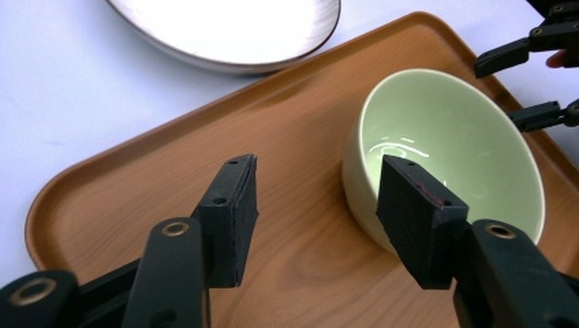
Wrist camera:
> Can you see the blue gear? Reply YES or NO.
NO
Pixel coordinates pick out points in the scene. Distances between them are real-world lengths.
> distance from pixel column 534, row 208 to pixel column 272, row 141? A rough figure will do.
0.21 meters
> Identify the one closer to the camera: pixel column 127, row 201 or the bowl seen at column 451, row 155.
pixel column 127, row 201
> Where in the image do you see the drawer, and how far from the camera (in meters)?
The camera can't see the drawer from here.
